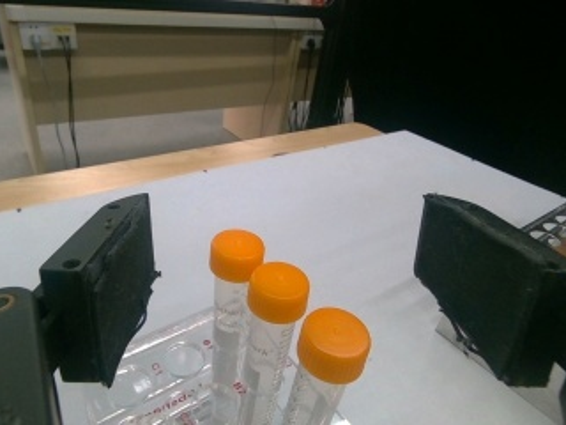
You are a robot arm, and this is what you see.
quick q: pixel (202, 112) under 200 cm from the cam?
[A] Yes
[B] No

B

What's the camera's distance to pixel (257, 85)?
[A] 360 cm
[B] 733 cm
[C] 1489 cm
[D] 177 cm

D

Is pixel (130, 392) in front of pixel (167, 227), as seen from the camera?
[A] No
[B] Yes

B

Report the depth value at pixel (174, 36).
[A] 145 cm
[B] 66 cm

A

